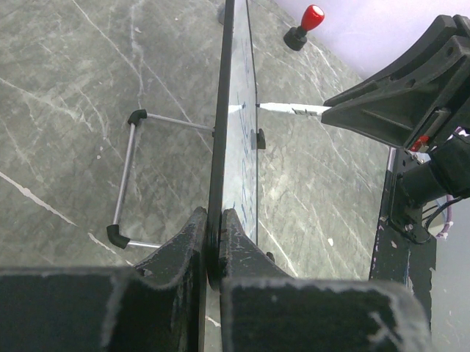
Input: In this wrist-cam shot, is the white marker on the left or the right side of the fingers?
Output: Right
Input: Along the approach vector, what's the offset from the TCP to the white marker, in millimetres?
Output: 166 mm
